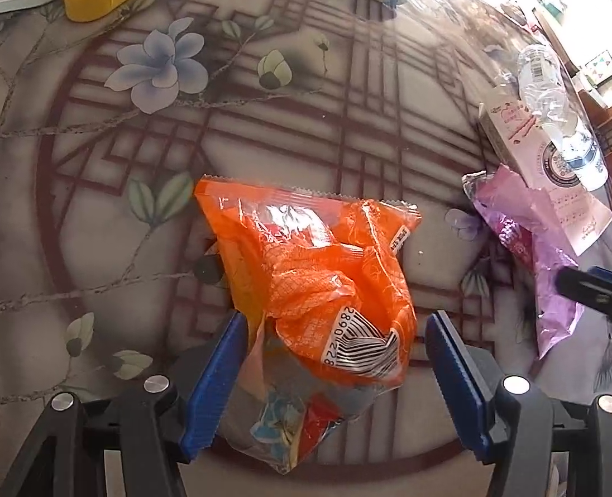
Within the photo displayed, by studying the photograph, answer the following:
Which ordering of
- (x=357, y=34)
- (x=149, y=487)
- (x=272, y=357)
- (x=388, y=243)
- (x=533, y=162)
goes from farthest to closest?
(x=357, y=34), (x=533, y=162), (x=388, y=243), (x=272, y=357), (x=149, y=487)

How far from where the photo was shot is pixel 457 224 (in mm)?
223

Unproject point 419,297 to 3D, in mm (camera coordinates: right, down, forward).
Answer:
(66, 30, 194)

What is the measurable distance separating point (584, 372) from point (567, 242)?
0.503 ft

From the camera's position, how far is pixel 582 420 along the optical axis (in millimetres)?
58

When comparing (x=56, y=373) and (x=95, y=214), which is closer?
(x=56, y=373)

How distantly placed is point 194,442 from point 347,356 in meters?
0.056

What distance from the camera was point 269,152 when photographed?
194 millimetres

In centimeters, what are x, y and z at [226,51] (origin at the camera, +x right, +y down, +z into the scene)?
(-5.9, -13.7, 20.9)

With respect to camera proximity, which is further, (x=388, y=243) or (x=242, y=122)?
(x=242, y=122)

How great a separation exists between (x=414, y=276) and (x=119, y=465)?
0.191m

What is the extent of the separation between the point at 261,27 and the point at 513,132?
0.224m

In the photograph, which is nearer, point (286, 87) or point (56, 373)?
point (56, 373)

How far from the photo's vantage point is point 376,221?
0.464ft

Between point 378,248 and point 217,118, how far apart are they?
0.415 feet

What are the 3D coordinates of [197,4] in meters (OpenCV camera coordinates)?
(-0.093, -0.195, 0.217)

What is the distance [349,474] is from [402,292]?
0.106 m

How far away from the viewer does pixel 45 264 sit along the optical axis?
0.134m

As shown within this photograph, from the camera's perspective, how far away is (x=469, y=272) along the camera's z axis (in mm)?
213

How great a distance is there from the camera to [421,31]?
0.303 meters

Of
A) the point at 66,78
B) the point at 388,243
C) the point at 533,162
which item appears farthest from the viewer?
the point at 533,162

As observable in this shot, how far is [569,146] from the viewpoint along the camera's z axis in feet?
0.972

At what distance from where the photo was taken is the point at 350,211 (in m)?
0.143
